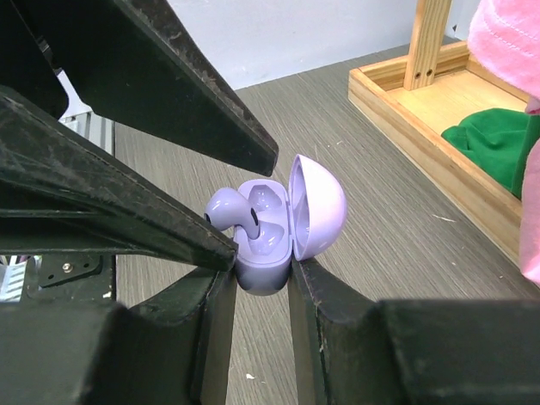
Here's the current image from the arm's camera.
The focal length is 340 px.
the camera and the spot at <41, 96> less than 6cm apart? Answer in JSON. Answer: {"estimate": false}
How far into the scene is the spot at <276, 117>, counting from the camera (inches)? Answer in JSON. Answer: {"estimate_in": 22.4}
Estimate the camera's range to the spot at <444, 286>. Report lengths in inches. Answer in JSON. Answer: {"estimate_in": 12.9}
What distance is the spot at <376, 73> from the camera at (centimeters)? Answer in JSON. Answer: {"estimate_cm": 54.8}
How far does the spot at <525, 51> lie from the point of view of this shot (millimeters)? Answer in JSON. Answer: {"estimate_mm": 162}
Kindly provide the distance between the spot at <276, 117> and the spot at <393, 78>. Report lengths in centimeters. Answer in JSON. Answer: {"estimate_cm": 20.5}
